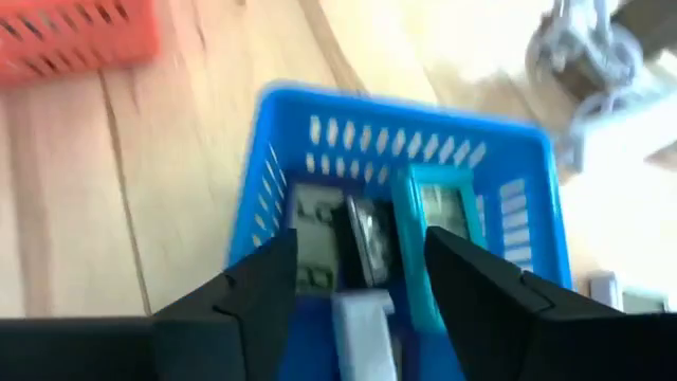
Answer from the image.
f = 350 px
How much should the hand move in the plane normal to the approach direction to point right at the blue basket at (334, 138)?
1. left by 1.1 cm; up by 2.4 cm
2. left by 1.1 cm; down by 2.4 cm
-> 1
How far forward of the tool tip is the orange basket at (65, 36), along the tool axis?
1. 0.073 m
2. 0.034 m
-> 1
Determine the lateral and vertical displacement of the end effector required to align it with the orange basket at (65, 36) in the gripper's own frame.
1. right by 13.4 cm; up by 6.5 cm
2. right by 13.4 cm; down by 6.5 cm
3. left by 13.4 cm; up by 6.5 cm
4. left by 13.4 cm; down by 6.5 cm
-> 3
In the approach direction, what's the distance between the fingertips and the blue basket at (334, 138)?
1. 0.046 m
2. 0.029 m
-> 1
